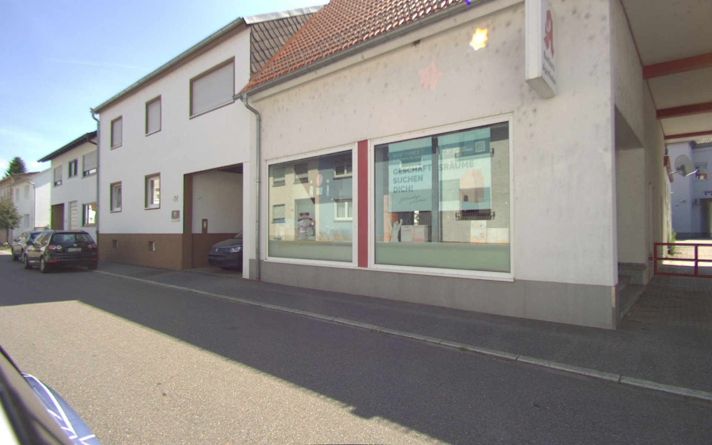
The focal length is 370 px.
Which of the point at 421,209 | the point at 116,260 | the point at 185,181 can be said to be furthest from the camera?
the point at 116,260

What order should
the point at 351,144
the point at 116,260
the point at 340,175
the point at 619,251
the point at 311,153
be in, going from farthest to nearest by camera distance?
the point at 116,260 > the point at 340,175 > the point at 311,153 > the point at 351,144 > the point at 619,251

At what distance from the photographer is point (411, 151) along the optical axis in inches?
292

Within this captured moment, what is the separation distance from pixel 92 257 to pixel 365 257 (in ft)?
40.2

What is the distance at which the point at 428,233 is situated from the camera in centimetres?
727

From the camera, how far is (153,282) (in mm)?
11307

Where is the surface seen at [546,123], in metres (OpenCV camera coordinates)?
(3.08, -1.49, 5.80)

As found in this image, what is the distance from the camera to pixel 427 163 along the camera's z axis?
7.14 meters

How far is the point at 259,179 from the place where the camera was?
10.4m

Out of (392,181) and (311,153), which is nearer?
(392,181)

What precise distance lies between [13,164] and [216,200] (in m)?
63.8

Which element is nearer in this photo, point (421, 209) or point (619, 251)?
point (619, 251)

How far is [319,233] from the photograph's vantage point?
9.84 metres

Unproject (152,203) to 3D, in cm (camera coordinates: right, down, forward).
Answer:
(-831, -74, 1552)

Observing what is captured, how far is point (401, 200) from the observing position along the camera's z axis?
24.8 ft

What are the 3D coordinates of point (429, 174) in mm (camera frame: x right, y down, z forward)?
(1538, -880, 7156)

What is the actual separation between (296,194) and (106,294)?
17.4ft

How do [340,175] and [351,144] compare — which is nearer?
[351,144]

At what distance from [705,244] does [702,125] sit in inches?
319

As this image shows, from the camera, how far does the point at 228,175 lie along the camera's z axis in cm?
1477

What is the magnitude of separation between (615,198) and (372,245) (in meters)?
4.32

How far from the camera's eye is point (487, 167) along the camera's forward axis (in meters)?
6.46

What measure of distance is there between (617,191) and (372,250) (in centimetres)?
438
